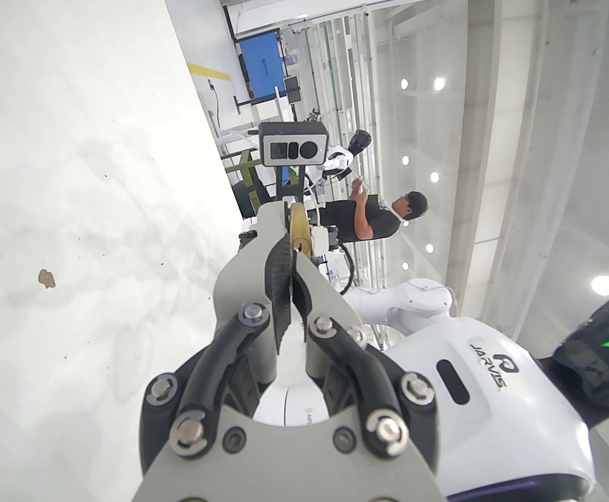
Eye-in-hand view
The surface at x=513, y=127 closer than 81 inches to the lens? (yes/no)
no
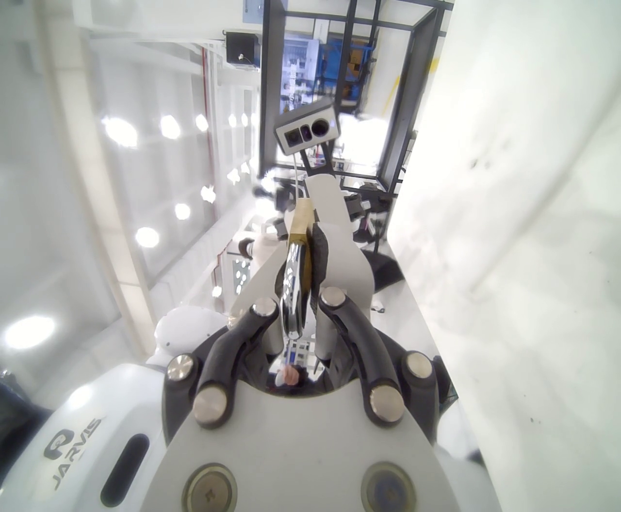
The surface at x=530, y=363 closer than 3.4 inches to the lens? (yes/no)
no
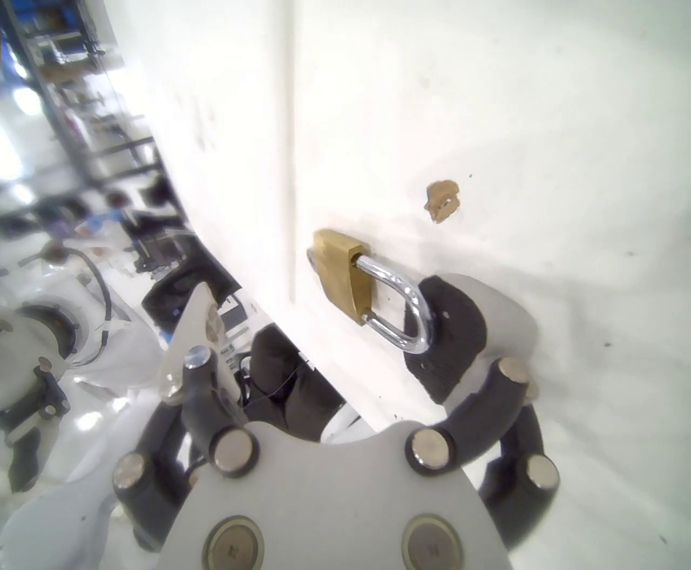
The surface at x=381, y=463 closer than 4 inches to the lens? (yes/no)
yes
